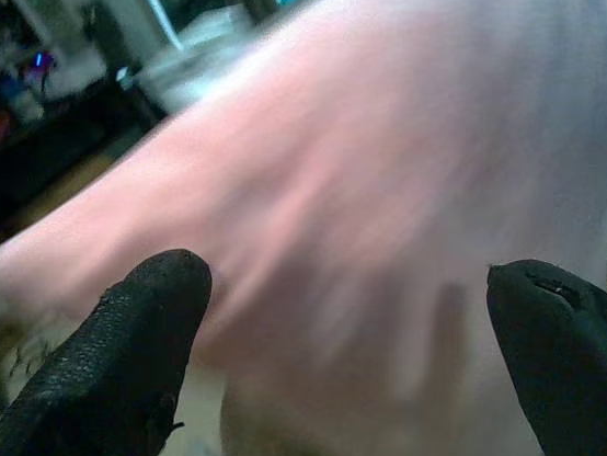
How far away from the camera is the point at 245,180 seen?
131 mm

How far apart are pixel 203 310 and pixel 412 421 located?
0.096 m

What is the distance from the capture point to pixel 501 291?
0.306ft

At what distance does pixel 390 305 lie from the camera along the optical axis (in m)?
0.140

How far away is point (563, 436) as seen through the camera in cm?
7.4

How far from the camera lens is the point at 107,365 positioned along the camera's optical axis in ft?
0.205

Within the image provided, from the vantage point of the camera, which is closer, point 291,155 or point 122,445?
point 122,445

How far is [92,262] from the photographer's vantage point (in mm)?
125

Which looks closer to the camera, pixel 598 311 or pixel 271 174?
pixel 598 311

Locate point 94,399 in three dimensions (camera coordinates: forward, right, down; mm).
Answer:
(60, -28, 23)

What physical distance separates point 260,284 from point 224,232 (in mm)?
18

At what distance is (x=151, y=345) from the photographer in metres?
0.073

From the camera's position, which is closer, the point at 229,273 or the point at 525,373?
the point at 525,373

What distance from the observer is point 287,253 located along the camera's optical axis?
0.425 feet

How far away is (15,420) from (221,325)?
0.072 m

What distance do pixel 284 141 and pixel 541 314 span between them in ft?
0.279

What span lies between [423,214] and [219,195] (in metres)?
0.063

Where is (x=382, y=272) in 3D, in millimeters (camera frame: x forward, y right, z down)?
(137, 25, 14)

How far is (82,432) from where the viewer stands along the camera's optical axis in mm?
59

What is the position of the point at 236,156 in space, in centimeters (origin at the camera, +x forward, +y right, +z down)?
(13.3, -2.0, -2.1)

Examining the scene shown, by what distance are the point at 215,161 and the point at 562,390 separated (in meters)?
0.102
